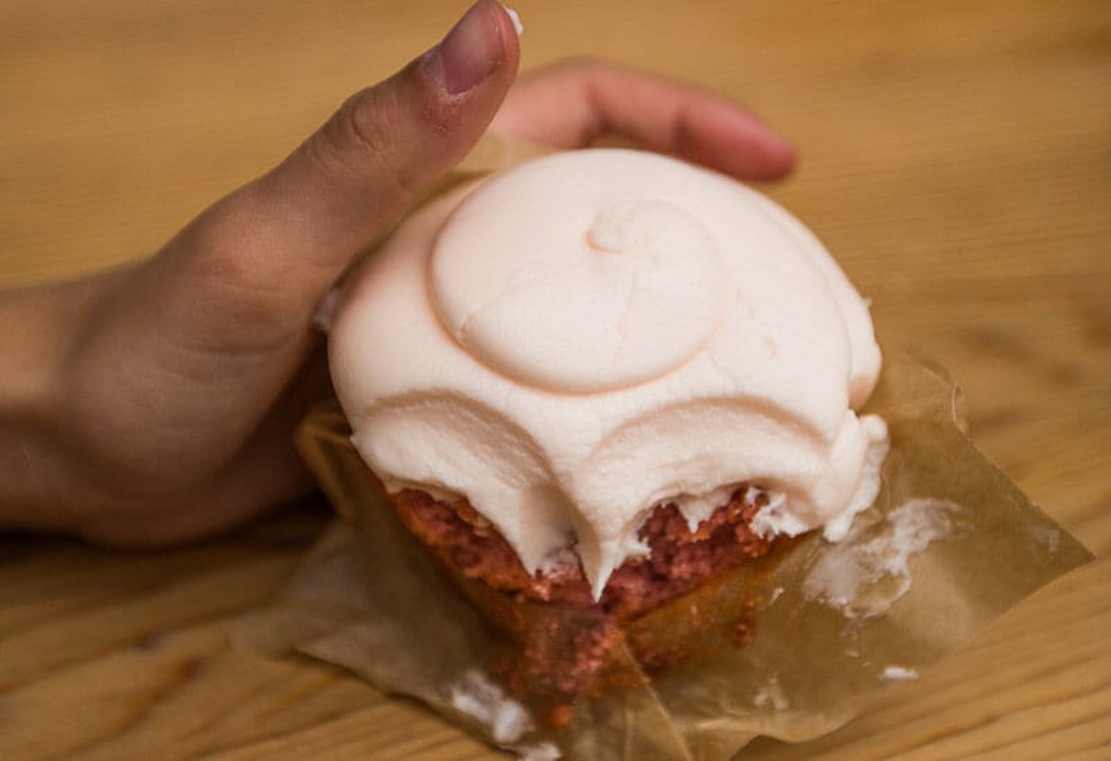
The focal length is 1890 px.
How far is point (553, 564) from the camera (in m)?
0.261
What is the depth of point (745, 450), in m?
0.254
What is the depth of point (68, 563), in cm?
30.4
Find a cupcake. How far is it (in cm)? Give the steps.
Pixel: (608, 399)
Edge pixels: (333, 332), (879, 465)
Span in the image = sqrt((879 - 333)^2 + (465 - 332)^2) = 562 px
Real span ≈ 7.6 cm
Depth = focal length * real span / span in the image = 1890 * 7.6 / 562 = 25.6 cm
